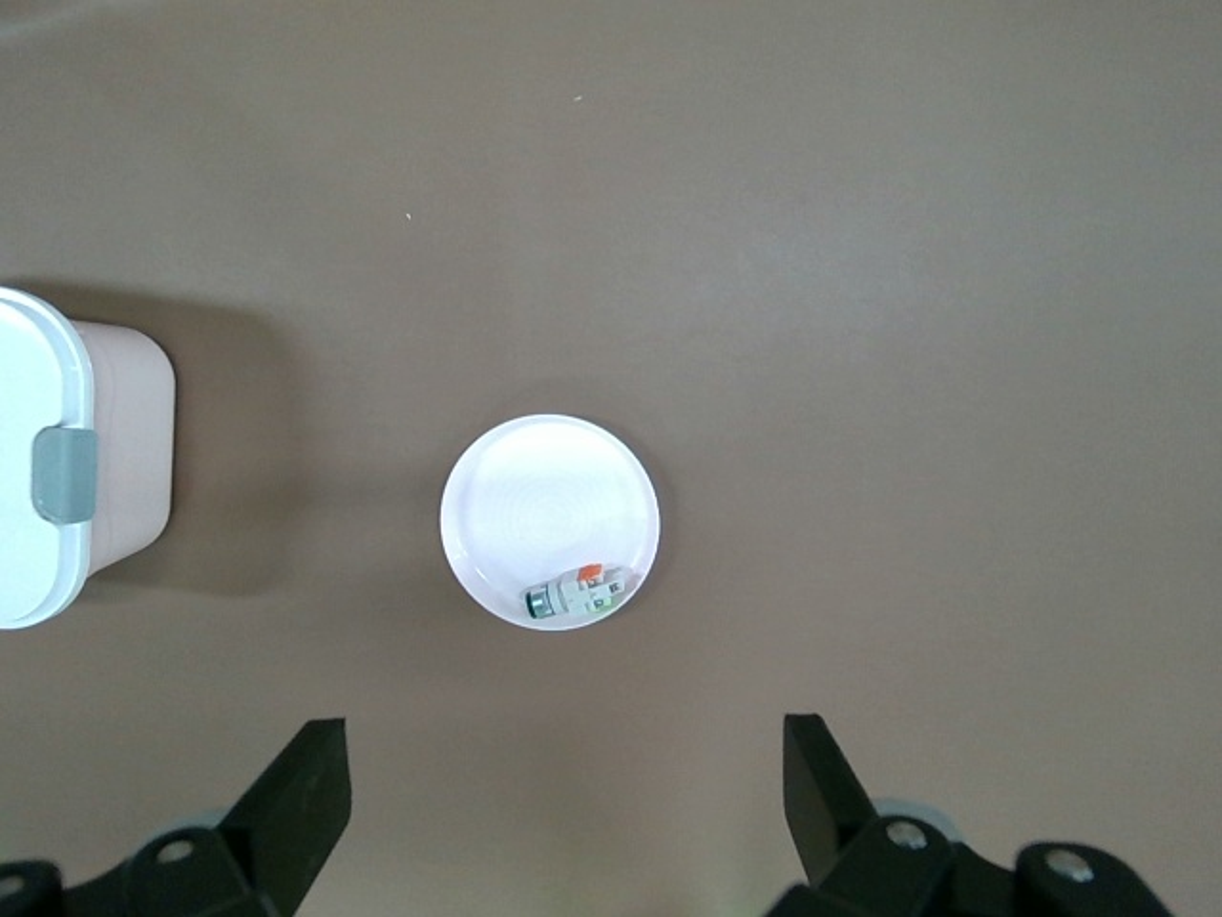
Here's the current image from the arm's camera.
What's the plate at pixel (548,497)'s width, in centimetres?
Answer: 18.3 centimetres
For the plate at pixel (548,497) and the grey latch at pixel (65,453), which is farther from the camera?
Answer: The plate is more distant.
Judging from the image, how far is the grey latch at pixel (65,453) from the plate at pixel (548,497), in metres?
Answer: It comes to 0.344 metres.
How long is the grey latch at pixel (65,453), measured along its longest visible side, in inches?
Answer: 2.5 inches end to end.
